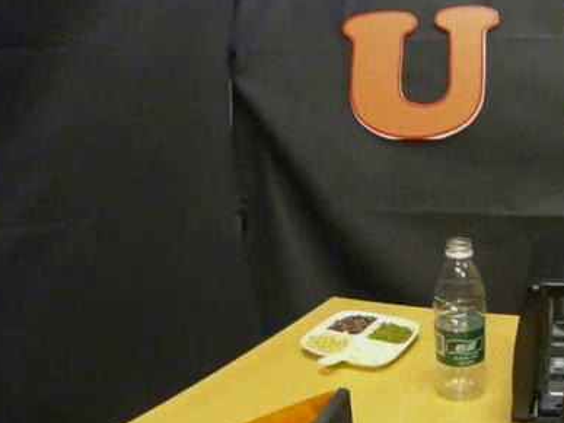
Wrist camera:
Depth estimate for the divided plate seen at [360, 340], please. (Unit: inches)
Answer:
It's about 24.7 inches away.
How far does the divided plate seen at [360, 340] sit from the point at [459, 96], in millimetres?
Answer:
Estimated: 511 millimetres.
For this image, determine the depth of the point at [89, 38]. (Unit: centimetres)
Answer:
It's 73.1 centimetres away.
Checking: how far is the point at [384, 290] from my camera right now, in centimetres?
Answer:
I'd estimate 90.0 centimetres.
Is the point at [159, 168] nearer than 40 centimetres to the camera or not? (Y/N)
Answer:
N
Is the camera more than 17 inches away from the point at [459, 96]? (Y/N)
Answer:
Y
